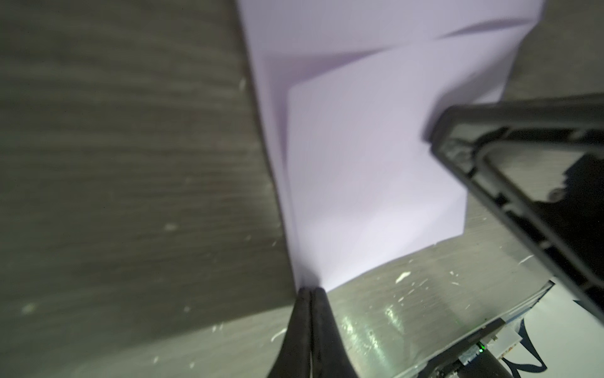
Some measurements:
distance from fingertips to the paper seen at x=361, y=68? No need to be exact.
The fingertips are 9 cm from the paper seen at x=361, y=68.
